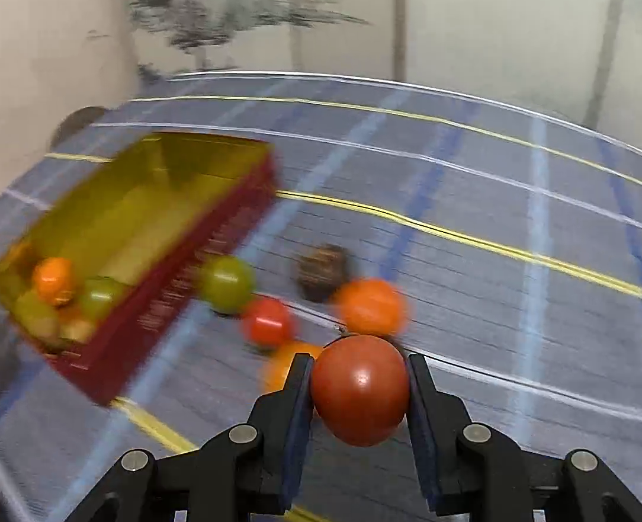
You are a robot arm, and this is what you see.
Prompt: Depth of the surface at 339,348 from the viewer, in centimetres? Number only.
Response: 10.4

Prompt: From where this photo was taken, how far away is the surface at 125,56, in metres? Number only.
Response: 1.465

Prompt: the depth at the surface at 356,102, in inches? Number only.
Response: 18.7

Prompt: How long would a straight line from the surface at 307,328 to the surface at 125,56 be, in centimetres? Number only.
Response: 194.7

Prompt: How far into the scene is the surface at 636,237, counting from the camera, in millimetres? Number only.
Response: 246

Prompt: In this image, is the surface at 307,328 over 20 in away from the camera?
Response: No.

